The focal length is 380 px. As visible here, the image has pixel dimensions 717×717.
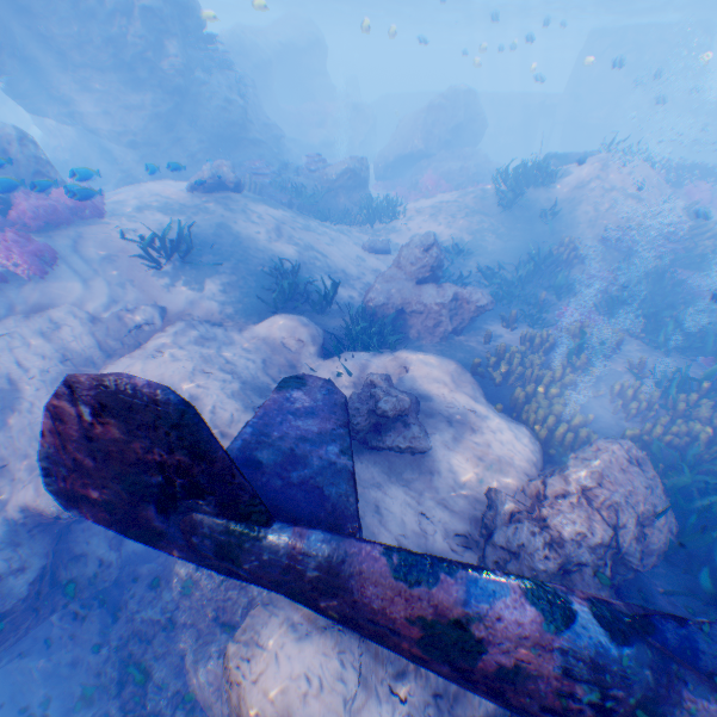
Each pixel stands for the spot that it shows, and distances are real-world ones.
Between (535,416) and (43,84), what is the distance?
73.2 ft

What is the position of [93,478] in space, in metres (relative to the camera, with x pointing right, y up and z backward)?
(-2.27, -1.04, -3.28)

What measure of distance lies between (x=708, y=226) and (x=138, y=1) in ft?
75.7

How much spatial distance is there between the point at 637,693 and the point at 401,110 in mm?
48504

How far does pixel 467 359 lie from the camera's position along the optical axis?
9.67 meters

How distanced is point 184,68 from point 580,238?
17.3 meters

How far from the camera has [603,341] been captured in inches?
365

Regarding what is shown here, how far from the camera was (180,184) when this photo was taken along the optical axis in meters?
14.8

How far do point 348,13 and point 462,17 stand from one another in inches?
526

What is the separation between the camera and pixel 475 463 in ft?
19.8

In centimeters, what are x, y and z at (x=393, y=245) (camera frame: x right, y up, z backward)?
(142, 460, -1562)

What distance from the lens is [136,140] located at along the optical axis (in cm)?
1705

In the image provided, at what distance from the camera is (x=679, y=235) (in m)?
13.8

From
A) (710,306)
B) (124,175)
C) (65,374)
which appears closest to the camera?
(65,374)

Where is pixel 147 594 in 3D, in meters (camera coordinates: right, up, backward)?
(-4.47, -5.01, -8.04)

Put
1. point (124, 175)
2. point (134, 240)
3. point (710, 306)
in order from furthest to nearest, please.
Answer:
1. point (124, 175)
2. point (710, 306)
3. point (134, 240)

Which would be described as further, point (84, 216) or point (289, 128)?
point (289, 128)

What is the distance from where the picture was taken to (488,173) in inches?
988

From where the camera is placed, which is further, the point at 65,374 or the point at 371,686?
the point at 65,374

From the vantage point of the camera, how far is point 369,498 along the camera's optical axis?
5499mm

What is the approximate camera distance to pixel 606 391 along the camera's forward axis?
28.9 feet

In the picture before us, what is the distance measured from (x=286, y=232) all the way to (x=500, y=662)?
12.3 meters

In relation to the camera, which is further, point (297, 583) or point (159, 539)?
point (159, 539)
